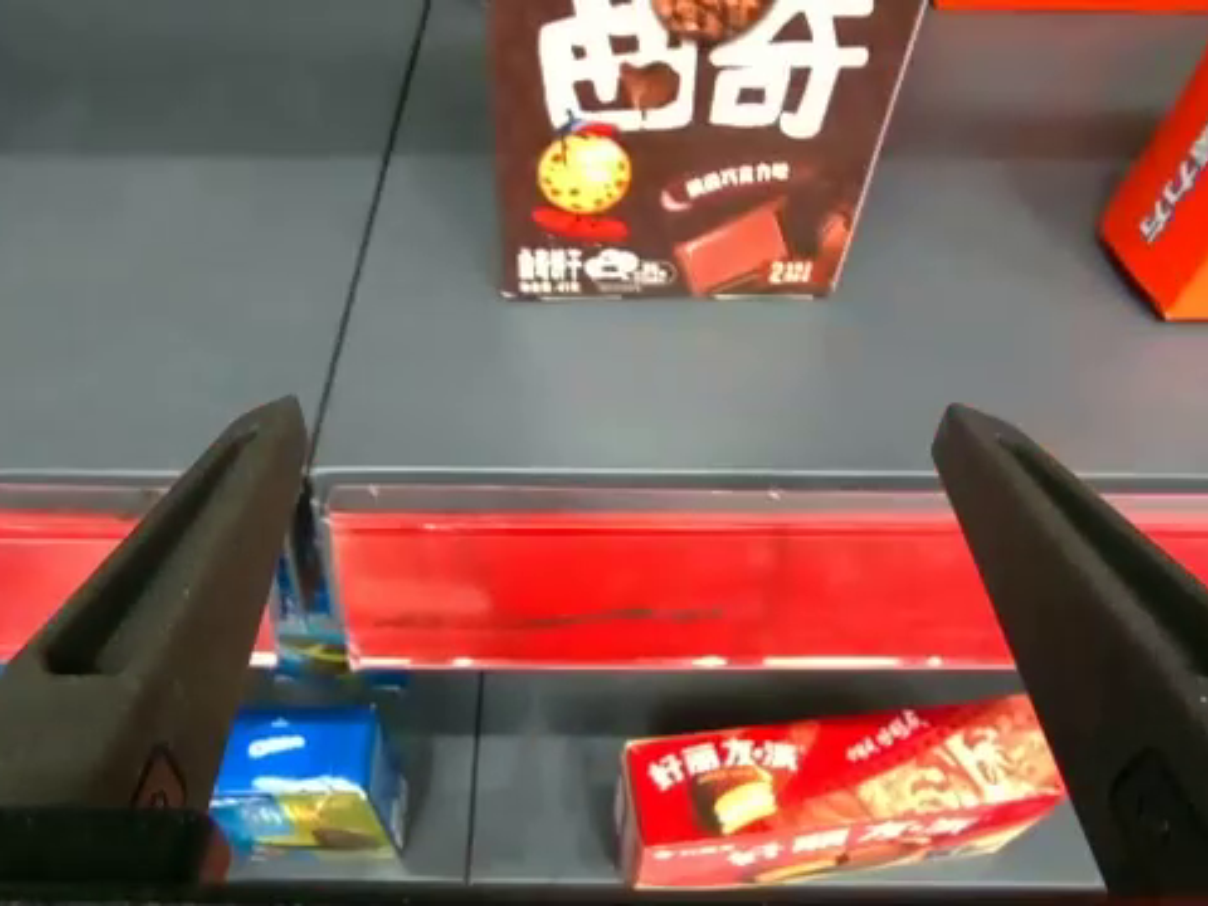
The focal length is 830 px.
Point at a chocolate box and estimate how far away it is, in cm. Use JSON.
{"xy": [690, 111], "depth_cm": 18.0}
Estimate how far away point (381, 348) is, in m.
0.21
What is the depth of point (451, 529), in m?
0.18
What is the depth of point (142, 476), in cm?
18.9
